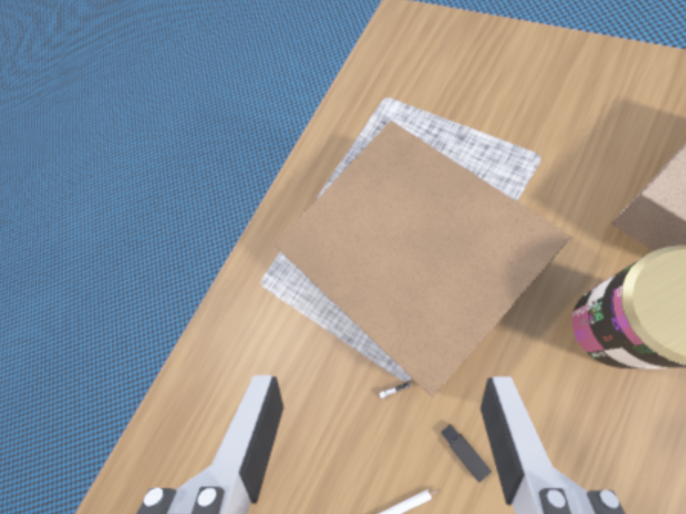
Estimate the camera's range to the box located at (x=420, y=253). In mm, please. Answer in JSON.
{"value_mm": 292}
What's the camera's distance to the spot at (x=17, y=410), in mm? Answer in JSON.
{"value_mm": 1505}
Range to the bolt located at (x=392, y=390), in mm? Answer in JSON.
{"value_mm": 314}
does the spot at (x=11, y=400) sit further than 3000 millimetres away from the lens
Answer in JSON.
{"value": false}
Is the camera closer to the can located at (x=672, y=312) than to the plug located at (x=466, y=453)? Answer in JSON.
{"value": true}
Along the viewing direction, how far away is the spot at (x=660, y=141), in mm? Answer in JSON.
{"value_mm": 309}
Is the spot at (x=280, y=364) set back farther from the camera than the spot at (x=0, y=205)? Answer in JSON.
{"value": false}
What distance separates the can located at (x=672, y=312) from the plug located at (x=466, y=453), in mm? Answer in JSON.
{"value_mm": 189}
